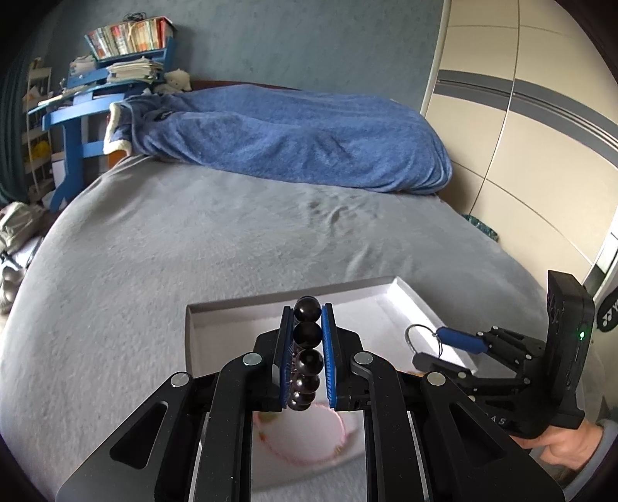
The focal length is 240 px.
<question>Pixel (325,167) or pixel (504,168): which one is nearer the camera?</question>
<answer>pixel (325,167)</answer>
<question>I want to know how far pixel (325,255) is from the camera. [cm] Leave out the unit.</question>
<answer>41.7</answer>
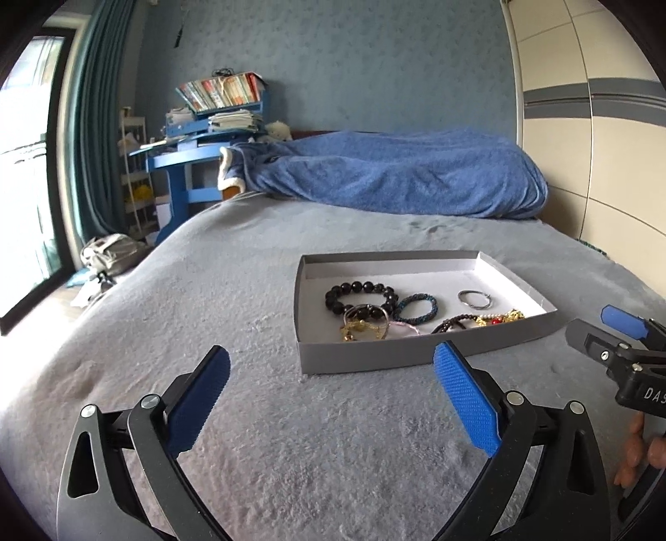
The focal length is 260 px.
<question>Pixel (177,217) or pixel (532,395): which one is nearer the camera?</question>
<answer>pixel (532,395)</answer>
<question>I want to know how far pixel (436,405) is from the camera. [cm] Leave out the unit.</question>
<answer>16.8</answer>
